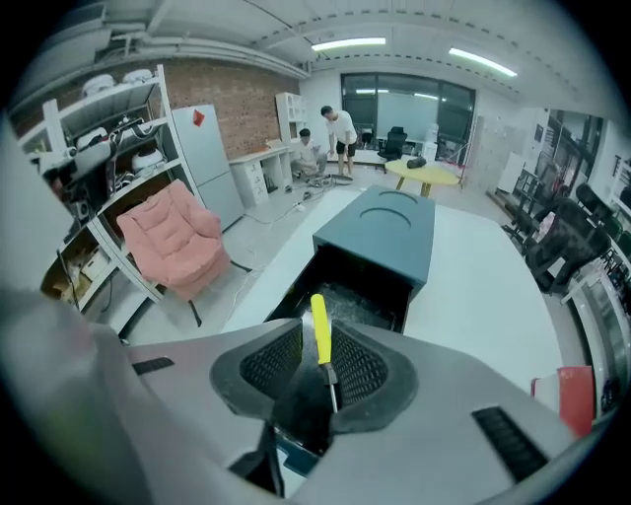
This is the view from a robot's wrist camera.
Input: Give me the depth of the dark teal container located at column 385, row 228.
Output: Close to 20 centimeters.
Input: What's the camera depth reading for the spot at column 219, row 162?
Output: 147 centimeters.
Input: Where along the depth axis is the spot at column 361, row 178, counting from the camera?
Output: It's 306 centimeters away.
